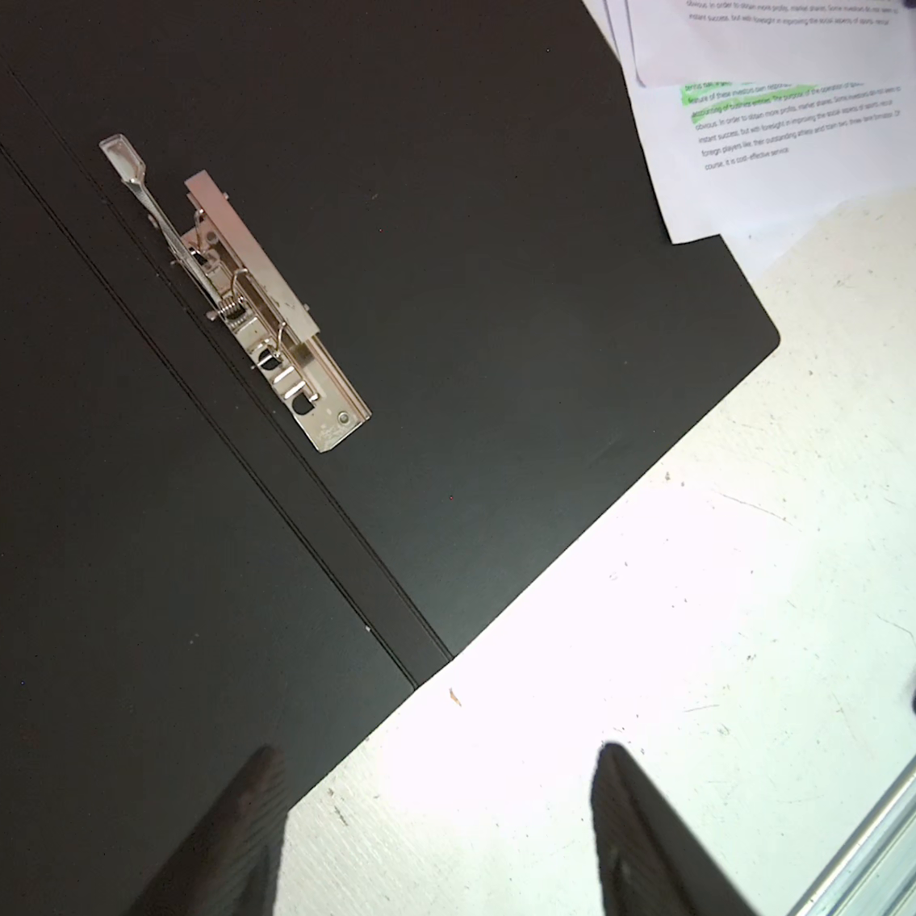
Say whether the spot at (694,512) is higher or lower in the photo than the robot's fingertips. higher
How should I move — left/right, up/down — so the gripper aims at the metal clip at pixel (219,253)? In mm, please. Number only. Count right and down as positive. (-86, -64)
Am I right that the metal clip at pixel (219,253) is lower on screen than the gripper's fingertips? no
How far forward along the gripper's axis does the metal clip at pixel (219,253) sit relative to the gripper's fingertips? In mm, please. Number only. 183
